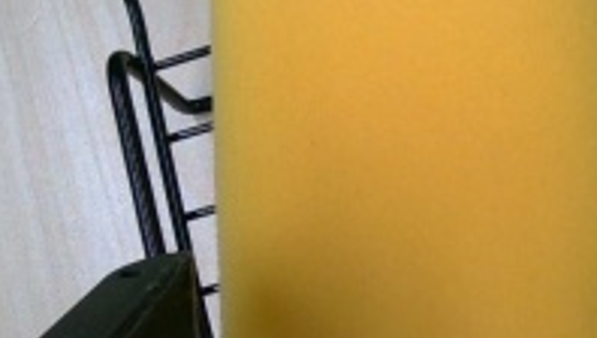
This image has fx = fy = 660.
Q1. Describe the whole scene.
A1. A large yellow-orange object with a straight left edge fills most of the view. Beside it, black wire bars from a rack or similar frame stand out against a pale, wood-look surface. A dark angular part, probably a gripper finger, pokes in at the bottom left.

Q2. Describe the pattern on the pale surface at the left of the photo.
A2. It has a faint, streaky wood-grain pattern.

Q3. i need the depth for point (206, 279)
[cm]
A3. 18.0

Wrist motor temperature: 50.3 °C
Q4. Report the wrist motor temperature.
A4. The wrist motor temperature is 50.3 °C.

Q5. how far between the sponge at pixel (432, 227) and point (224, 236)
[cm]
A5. 3.4

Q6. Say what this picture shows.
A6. It shows a close-up of a big yellow-orange object next to a black wire frame on a pale wood-look surface, with a dark gripper part in the corner.

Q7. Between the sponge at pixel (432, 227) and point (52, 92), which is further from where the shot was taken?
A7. point (52, 92)

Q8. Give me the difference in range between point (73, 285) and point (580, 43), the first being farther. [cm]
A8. 8.3

